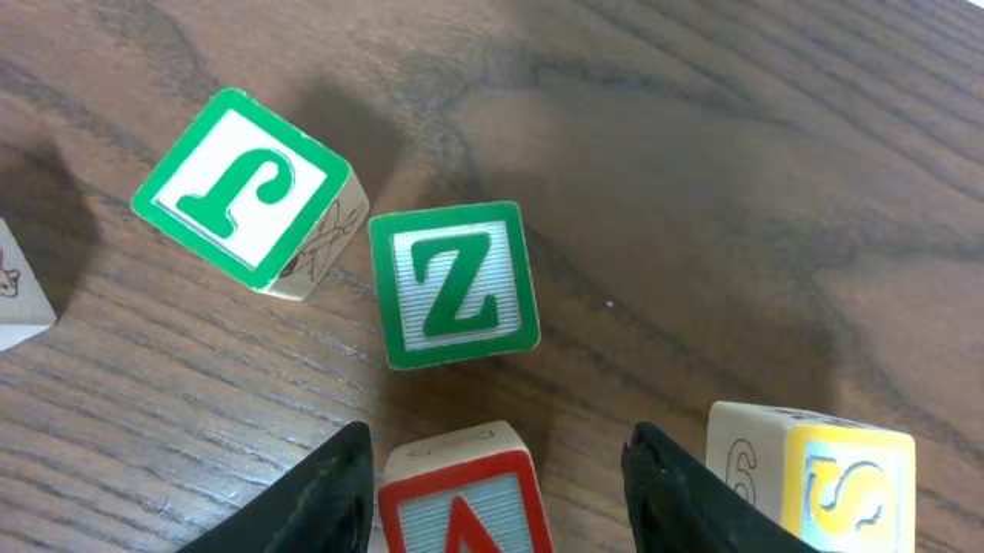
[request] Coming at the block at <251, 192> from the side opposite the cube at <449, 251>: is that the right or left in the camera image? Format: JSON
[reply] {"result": "left"}
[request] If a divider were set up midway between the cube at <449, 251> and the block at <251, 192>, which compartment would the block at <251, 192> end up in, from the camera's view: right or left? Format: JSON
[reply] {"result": "left"}
